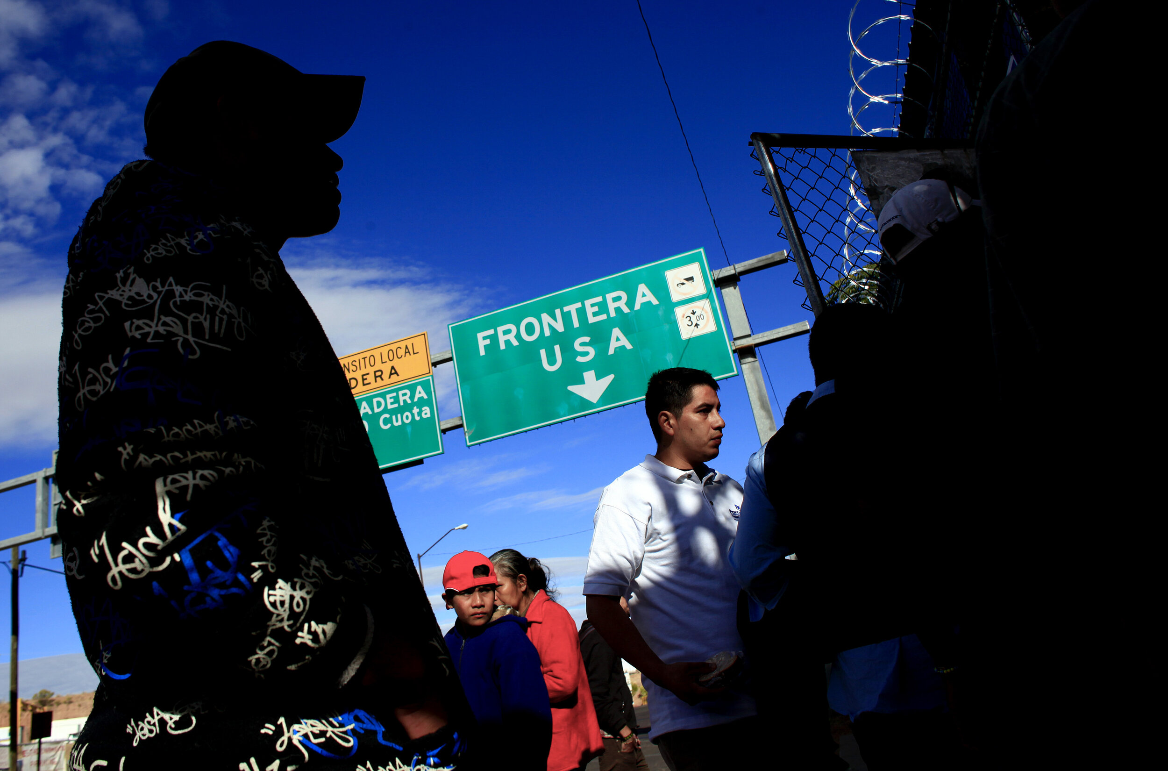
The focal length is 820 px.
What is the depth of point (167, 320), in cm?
134.0
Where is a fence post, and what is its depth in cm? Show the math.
Pixel: (791, 228)
Opposite edges: (756, 137), (821, 312)
Apparent span = sqrt((821 - 756)^2 + (312 - 137)^2) = 187 px
Real span ≈ 60.0 cm
Distance from the camera = focal length * real span / apparent span = 820 * 60.0 / 187 = 263.1 cm
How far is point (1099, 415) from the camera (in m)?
1.272
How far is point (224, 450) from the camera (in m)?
1.307
